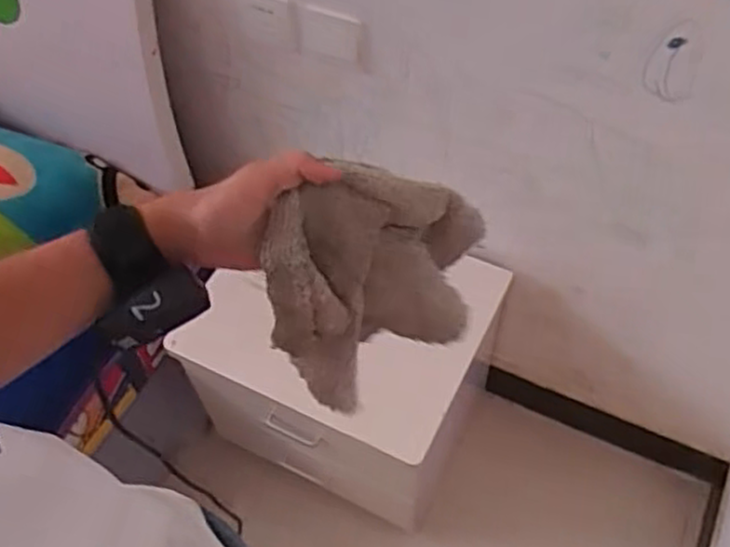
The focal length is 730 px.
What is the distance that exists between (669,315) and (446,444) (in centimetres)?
65.4

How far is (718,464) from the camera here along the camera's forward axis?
4.575ft

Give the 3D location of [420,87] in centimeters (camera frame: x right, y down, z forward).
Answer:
(7.9, -26.4, 103.9)

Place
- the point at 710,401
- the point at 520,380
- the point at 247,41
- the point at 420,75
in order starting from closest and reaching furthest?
1. the point at 420,75
2. the point at 247,41
3. the point at 710,401
4. the point at 520,380

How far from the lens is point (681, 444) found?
1.425 m

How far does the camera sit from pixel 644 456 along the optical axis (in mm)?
1505

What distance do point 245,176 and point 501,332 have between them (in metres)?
1.036

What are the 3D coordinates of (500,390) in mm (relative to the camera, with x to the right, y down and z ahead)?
(294, 254, 1587)

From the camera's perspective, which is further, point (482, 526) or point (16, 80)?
point (482, 526)

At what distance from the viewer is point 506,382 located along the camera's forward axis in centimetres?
156.4

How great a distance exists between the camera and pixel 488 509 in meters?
1.582

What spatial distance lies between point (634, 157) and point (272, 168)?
647 mm

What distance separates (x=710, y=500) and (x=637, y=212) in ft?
2.206

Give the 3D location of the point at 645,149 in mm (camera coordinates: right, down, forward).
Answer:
(364, -161, 947)

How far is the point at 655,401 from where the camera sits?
1.359 meters

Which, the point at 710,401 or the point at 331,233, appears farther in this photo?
the point at 710,401

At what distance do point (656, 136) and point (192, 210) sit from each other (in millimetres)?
661

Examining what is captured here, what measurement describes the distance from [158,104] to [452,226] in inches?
30.89

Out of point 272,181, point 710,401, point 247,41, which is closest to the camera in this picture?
point 272,181

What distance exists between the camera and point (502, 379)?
1.560 m

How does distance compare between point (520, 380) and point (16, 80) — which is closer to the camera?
point (16, 80)

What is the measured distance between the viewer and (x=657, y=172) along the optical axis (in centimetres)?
96.9

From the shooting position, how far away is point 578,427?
5.109ft
